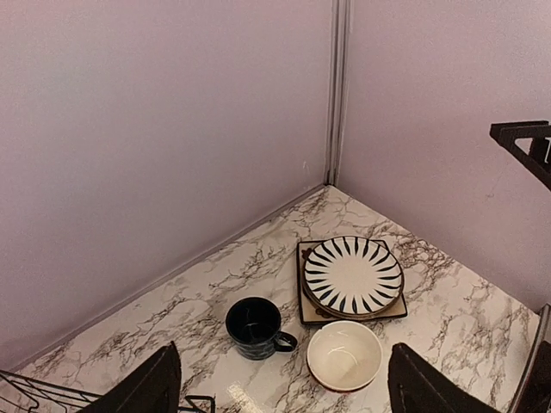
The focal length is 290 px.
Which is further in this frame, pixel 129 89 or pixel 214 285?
pixel 214 285

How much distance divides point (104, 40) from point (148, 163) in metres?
0.23

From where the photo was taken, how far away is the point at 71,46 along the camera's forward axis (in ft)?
0.97

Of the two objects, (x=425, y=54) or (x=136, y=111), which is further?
(x=425, y=54)

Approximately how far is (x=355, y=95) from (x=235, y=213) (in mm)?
431

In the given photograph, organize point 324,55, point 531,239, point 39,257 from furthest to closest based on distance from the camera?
1. point 324,55
2. point 531,239
3. point 39,257

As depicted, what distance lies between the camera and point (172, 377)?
0.09 metres

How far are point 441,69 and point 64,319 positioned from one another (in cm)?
94.9

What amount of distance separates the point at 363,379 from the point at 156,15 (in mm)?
651

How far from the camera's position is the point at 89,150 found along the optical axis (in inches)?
15.51

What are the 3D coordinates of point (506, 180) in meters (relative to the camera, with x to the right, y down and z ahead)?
(0.471, -0.067, 0.479)

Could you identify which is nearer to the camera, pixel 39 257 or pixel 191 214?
pixel 39 257

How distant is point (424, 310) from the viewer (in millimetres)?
528

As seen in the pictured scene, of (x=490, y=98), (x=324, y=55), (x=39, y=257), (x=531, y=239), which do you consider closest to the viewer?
(x=39, y=257)

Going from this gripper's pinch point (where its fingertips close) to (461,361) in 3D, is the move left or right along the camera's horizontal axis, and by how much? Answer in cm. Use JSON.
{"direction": "right", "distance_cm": 34.0}

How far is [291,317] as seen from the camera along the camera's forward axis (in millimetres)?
535

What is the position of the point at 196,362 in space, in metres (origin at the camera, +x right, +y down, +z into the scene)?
(-0.152, 0.271, 0.463)

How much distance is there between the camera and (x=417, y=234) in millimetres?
738

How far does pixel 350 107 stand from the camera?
727 mm

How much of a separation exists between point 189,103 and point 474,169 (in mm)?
598

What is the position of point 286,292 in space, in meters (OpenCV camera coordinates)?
(0.011, 0.165, 0.582)

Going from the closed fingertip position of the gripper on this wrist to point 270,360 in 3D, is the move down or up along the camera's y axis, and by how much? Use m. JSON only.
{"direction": "down", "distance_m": 0.209}

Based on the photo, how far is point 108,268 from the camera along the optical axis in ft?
1.68

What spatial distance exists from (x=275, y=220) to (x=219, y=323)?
1.034ft

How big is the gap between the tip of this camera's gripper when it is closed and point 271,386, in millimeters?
414

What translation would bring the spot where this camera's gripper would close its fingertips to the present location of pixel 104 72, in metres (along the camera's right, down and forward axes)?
(-0.271, -0.267, 0.260)

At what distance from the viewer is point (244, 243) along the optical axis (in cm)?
69.4
